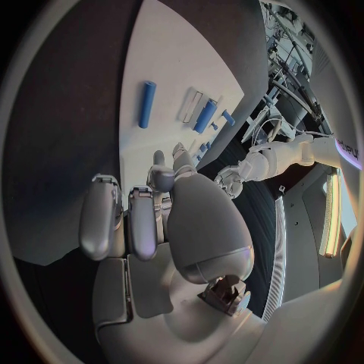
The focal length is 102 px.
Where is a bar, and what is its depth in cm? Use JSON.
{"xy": [145, 103], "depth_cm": 10.5}
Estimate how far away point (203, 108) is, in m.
0.18
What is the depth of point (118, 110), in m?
0.10
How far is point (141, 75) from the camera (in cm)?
8.7
